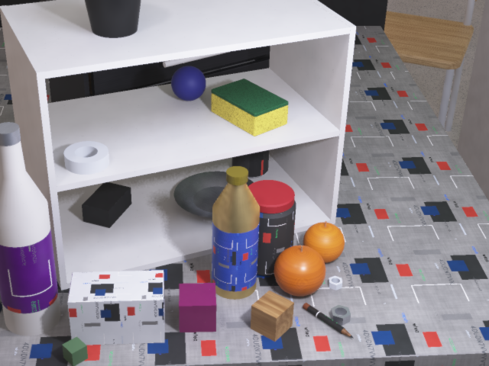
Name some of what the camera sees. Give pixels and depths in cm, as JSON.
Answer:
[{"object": "sponge", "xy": [249, 107], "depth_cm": 124.2}]

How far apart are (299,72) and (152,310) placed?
0.495 metres

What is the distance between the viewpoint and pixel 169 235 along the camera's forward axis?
130.9 cm

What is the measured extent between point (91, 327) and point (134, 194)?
365 millimetres

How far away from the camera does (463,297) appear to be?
3.985ft

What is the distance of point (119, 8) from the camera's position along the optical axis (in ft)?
3.595

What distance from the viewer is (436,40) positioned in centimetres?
300.8

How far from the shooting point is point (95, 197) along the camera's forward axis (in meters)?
1.335

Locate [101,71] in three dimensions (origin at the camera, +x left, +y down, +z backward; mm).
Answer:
(256, -200, -1466)

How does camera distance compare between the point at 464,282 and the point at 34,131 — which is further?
the point at 464,282

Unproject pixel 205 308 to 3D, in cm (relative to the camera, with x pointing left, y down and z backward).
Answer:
(5.2, 17.0, -111.3)

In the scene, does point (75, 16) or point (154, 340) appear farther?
point (75, 16)

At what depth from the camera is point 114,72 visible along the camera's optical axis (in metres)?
1.483

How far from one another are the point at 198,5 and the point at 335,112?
0.266 m

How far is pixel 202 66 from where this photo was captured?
1.592 metres

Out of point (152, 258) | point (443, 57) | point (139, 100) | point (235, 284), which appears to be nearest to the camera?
point (235, 284)

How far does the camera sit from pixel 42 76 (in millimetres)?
1024

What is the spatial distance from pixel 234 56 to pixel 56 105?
1.443 feet
